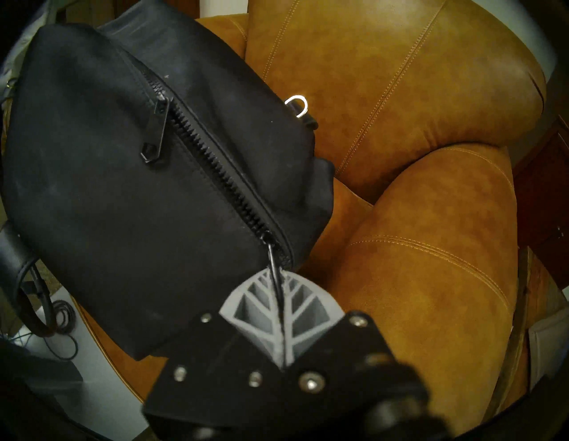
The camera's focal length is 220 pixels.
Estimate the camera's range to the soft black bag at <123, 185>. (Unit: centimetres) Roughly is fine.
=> Looks like 11 cm.
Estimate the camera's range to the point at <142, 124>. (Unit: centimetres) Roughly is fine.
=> Looks like 11 cm.
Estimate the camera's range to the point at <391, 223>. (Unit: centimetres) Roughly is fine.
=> Looks like 29 cm.
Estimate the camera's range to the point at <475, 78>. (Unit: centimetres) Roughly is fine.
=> Looks like 30 cm.
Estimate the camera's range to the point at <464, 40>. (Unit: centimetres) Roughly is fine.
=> Looks like 28 cm.
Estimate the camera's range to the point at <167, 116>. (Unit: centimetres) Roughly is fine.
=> Looks like 11 cm.
